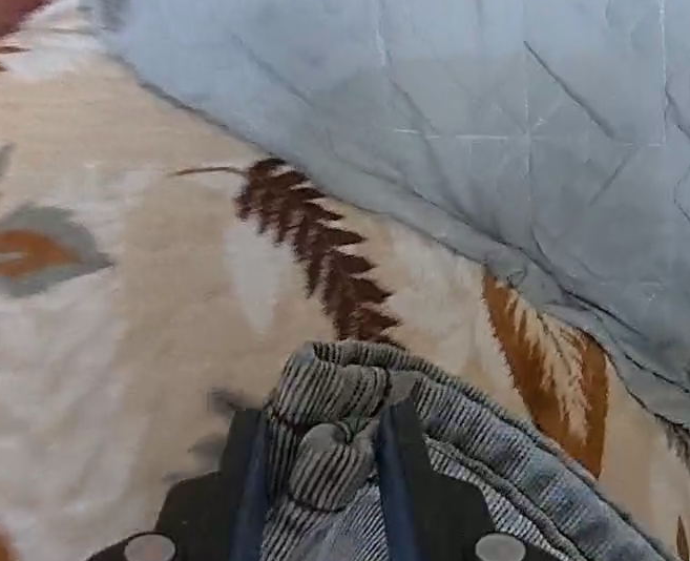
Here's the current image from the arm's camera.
i need the depth for the surface at (454,296)
38.3cm
From the camera's viewpoint, is the surface at (337,270) closer in than the surface at (12,535)?
no
What's the distance from my viewpoint to the surface at (356,59)?
36.7cm
Which one is closer to the lens, the surface at (395,172) or the surface at (108,329), in this image?
the surface at (108,329)
Report the depth value at the surface at (466,269).
40.2cm
